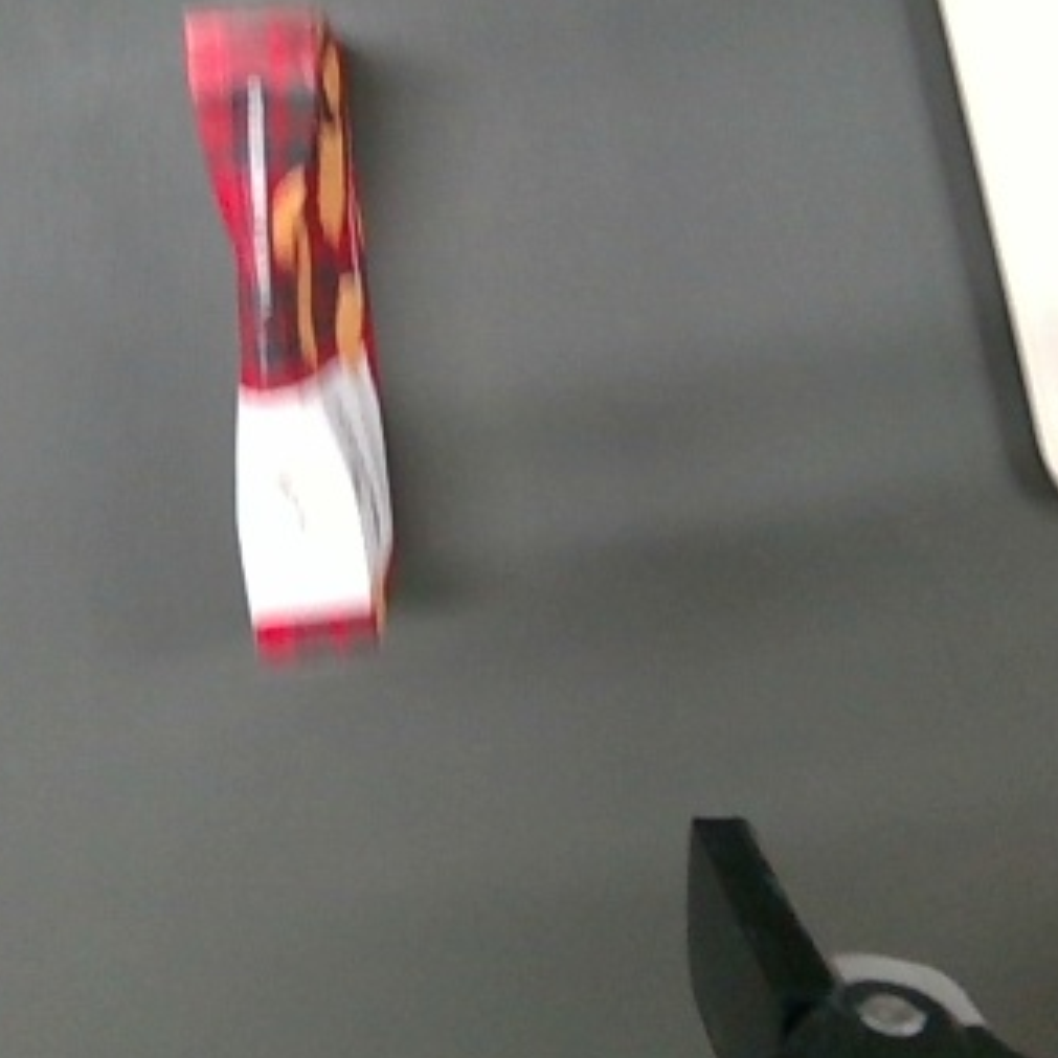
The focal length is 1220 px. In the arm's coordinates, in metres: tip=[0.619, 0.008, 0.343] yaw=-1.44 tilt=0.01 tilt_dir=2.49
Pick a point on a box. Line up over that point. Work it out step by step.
Box: at (302, 372)
Spot straight below the gripper: (384, 431)
Error right in the image ≈ -0.024 m
Error up in the image ≈ 0.033 m
Image right, in the arm's axes = (cos(yaw), sin(yaw)) = (cos(-1.44), sin(-1.44)) = (0.130, -0.991)
Image up, in the arm's axes = (-sin(yaw), cos(yaw)) = (0.991, 0.130)
Move = error right * image right + error up * image up = -0.024 * (0.130, -0.991) + 0.033 * (0.991, 0.130) = (0.030, 0.028) m
New position = tip + move = (0.619, 0.008) + (0.030, 0.028) = (0.649, 0.036) m
Length of the move = sqrt(0.030^2 + 0.028^2) = 0.041 m
Lined up before moving (within 0.02 m)? 0.041 >= 0.02, so no
